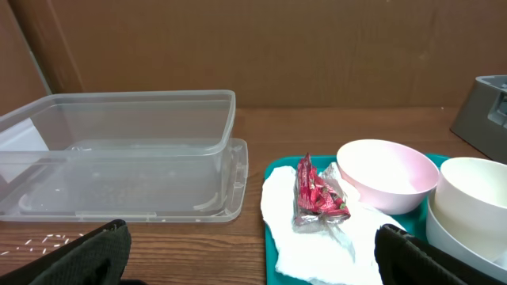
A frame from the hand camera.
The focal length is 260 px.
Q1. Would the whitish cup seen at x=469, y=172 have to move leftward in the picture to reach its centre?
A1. yes

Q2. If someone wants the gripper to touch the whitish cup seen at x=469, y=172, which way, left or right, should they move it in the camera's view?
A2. right

